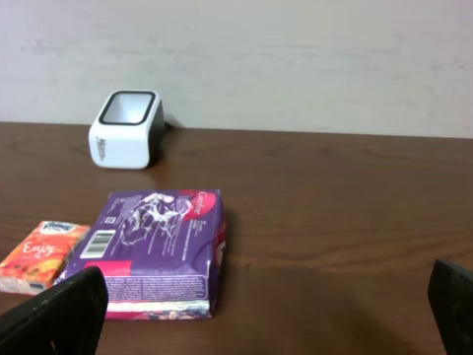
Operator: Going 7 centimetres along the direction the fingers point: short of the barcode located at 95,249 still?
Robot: yes
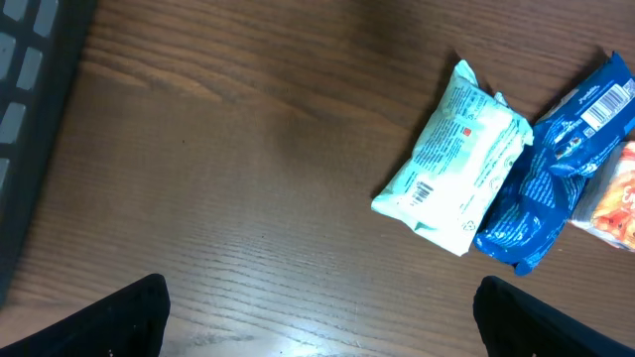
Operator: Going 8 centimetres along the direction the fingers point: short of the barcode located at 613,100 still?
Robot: yes
